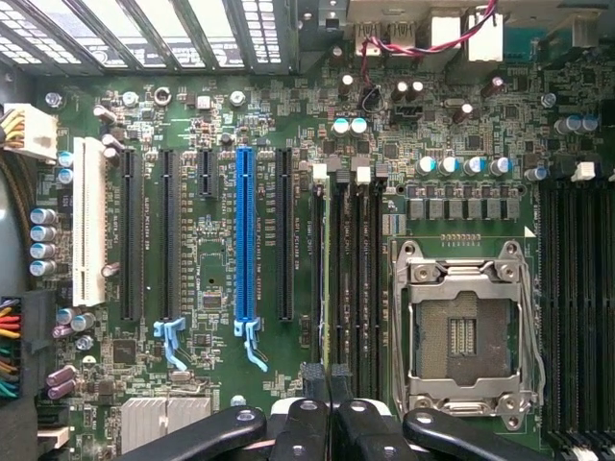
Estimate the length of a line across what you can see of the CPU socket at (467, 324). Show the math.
Physical size: about 8.4 cm
Opposite edges: (466, 415), (468, 259)
Size in the image = sqrt((468 - 466)^2 + (415 - 259)^2) = 156 px
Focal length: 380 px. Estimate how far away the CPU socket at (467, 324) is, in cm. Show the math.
Depth = focal length * physical size / size in the image = 380 * 8.4 / 156 = 20.5 cm
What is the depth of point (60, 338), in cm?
20.2
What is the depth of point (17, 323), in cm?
18.1
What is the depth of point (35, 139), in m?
0.189
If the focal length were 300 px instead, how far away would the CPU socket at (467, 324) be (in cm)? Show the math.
Depth = focal length * physical size / size in the image = 300 * 8.4 / 156 = 16.2 cm
